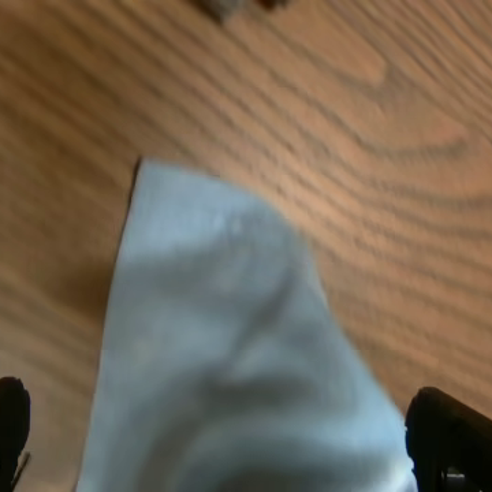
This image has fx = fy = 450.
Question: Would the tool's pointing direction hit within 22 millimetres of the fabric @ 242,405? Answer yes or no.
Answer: no

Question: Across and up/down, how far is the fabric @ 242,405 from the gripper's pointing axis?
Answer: right: 8 millimetres, then down: 44 millimetres

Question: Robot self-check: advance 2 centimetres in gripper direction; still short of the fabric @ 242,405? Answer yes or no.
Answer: yes

